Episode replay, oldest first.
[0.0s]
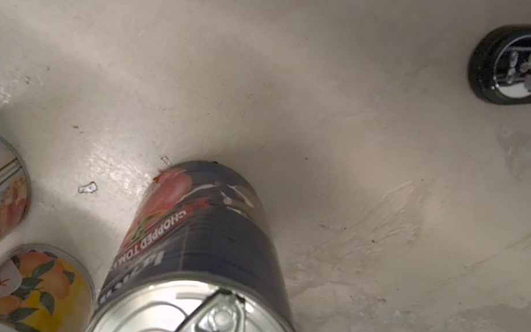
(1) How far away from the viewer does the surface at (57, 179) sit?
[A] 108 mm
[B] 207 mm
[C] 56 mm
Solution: B
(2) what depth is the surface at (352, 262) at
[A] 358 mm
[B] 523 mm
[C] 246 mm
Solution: C
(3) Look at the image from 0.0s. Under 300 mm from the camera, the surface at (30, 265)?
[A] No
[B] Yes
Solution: B
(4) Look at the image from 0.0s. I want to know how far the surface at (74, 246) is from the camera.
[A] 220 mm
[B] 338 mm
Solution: A
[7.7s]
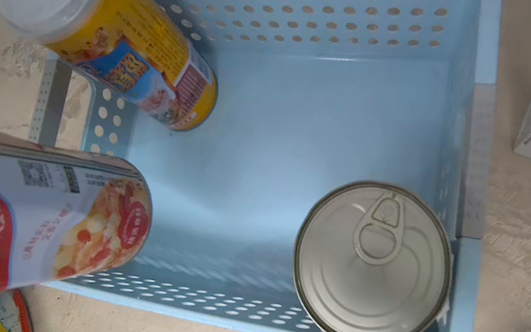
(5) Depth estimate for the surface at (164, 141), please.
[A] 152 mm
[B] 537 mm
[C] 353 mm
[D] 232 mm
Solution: C
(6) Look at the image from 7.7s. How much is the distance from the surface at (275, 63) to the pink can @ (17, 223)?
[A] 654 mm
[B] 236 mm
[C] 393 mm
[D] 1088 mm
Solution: B
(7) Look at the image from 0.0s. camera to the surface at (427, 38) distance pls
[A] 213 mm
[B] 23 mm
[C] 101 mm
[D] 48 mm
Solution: A
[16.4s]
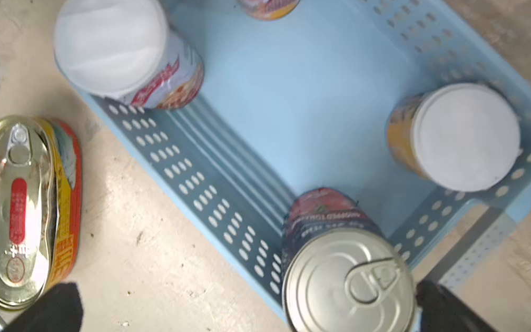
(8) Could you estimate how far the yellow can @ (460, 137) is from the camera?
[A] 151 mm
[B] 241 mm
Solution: B
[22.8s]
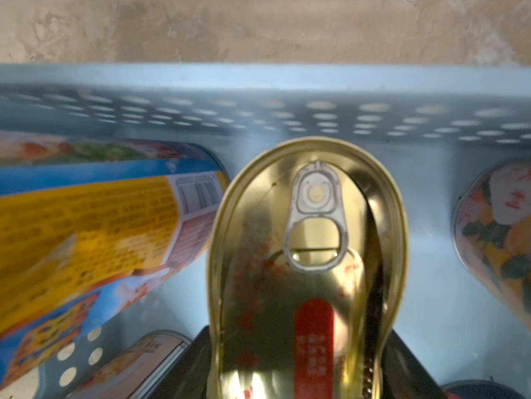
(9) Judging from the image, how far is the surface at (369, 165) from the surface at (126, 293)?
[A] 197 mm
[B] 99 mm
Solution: B
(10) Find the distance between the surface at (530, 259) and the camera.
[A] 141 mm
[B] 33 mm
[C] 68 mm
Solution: C
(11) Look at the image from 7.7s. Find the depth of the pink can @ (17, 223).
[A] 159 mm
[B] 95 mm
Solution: A
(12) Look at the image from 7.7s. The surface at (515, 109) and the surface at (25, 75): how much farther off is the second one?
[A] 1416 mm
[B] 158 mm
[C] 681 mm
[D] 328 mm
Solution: B
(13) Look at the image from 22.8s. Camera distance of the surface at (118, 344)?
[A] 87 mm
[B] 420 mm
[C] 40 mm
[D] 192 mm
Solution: D
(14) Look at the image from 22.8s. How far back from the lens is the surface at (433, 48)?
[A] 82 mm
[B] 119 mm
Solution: B
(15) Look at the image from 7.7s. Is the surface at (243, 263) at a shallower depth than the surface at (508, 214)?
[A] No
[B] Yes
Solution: A
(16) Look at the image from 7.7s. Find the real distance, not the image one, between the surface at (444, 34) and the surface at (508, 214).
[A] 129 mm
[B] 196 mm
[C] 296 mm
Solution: A
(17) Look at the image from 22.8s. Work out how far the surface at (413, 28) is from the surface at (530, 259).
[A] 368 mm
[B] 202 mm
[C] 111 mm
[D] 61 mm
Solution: C
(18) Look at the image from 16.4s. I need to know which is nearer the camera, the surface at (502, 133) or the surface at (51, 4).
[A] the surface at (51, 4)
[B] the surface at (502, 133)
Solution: B
